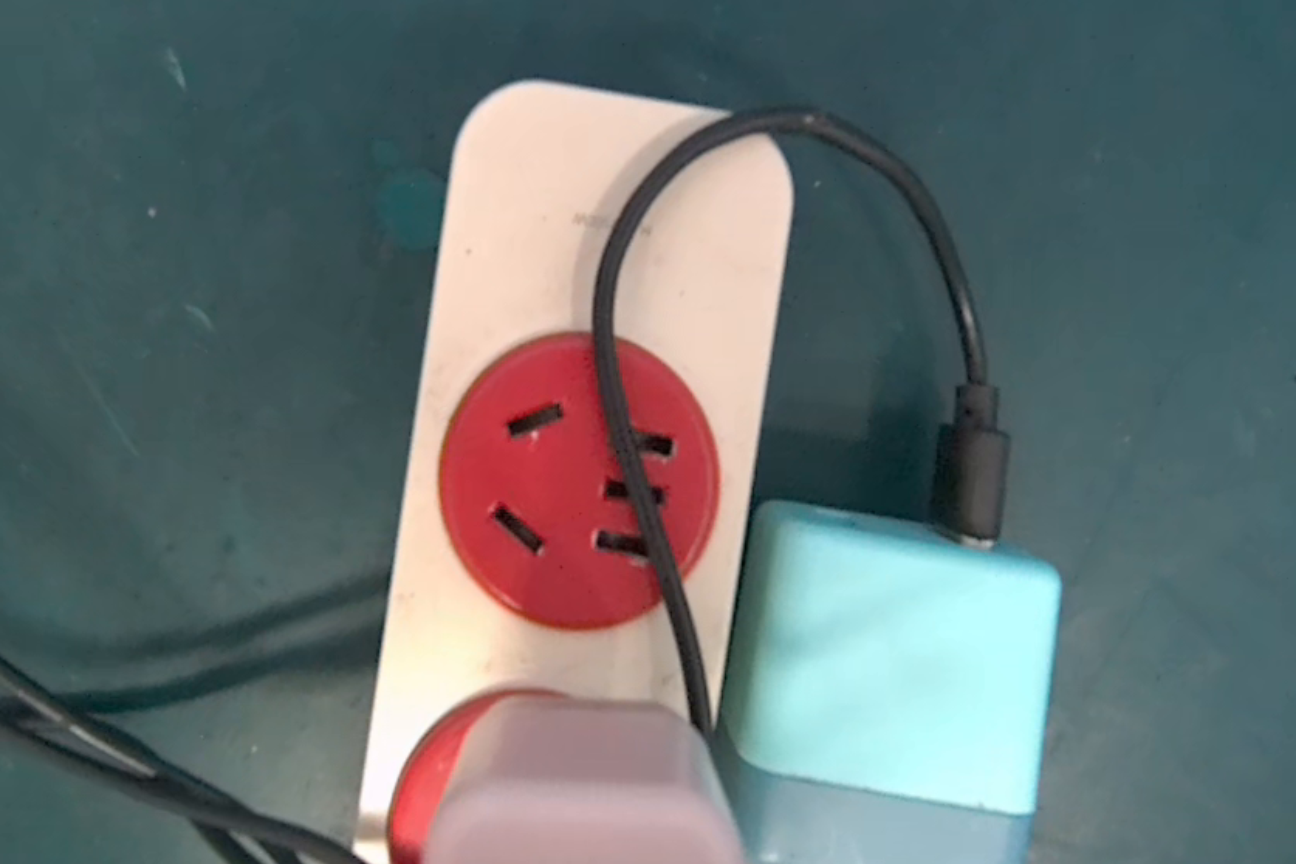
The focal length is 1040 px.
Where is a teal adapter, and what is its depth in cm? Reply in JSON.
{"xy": [895, 627], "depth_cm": 14.5}
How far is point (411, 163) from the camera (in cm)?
16.7
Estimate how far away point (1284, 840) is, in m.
0.17
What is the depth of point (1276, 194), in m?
0.17
